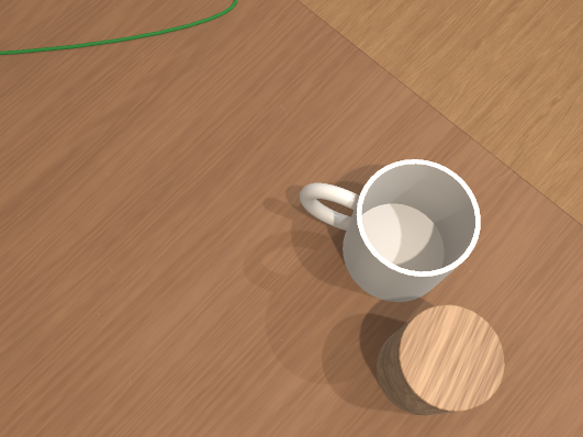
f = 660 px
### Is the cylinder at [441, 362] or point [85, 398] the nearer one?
The cylinder at [441, 362].

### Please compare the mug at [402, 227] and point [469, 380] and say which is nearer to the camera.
Point [469, 380].

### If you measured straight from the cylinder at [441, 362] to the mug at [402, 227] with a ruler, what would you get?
About 5.0 inches.

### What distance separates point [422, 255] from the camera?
About 18.3 inches.

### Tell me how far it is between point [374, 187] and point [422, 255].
About 2.9 inches.

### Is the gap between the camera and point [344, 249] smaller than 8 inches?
No.

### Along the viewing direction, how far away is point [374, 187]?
About 16.6 inches.

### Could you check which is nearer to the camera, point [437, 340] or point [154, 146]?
Point [437, 340].

